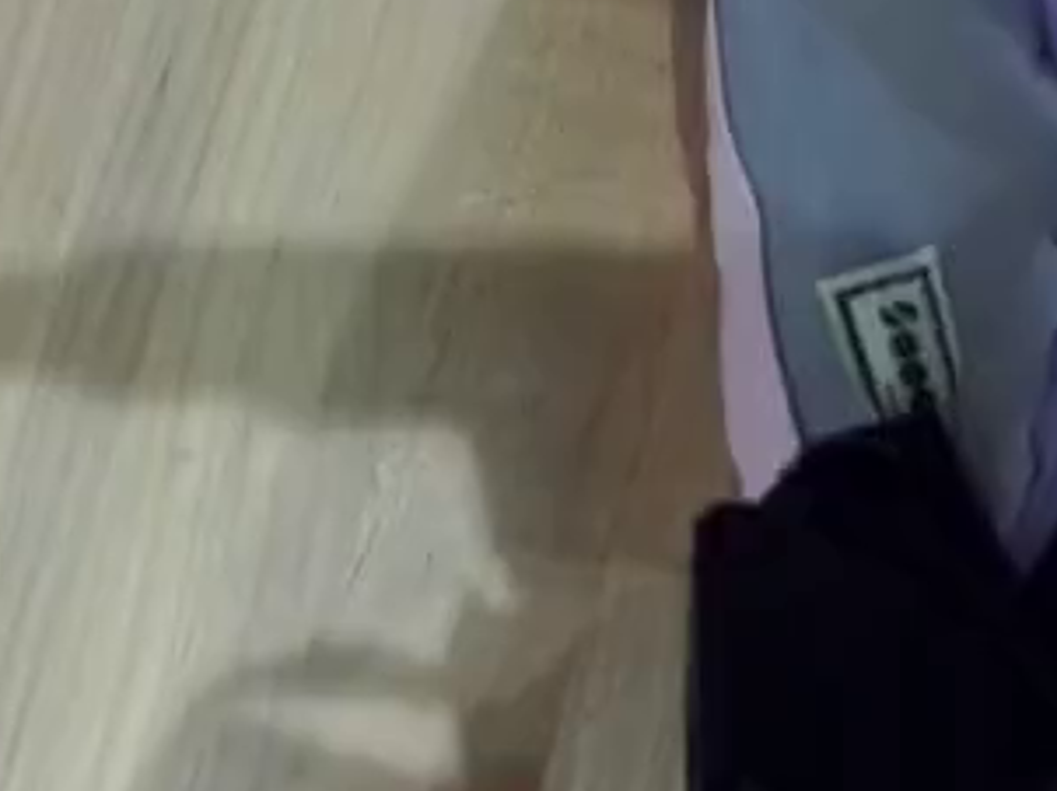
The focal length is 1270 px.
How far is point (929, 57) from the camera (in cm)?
18.3
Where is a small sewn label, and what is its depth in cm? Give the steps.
Location: (890, 295)
Opposite edges: (876, 267), (919, 408)
Apparent size = sqrt((919 - 876)^2 + (408 - 267)^2) = 147 px
Real size ≈ 2.2 cm
Depth = focal length * real size / apparent size = 1270 * 2.2 / 147 = 19.0 cm
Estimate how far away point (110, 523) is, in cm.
22.9
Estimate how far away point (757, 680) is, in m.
0.14
